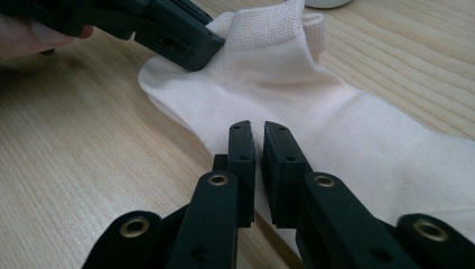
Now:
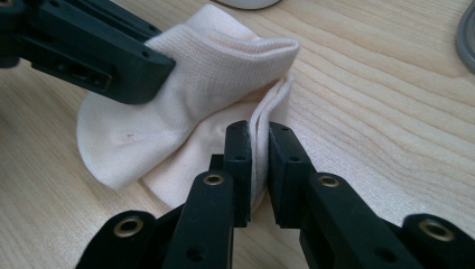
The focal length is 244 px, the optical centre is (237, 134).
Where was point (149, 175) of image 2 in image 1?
hidden
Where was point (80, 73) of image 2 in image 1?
moved
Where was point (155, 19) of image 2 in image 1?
[222, 10]
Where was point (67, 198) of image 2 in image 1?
[146, 177]
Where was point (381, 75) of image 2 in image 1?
[460, 80]
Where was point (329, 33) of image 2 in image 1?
[402, 36]
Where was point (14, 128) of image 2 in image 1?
[85, 103]
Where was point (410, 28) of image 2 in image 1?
out of view
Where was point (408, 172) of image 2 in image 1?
out of view
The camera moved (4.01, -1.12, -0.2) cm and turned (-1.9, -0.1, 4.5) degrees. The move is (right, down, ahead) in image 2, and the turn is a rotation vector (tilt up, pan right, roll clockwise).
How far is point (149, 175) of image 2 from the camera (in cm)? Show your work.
Match in image 1: hidden, so can't triangulate
Depth by eye ~ 10.1 cm
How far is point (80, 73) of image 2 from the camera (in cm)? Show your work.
Match in image 1: it moved, so can't triangulate
Depth by eye ~ 7.6 cm
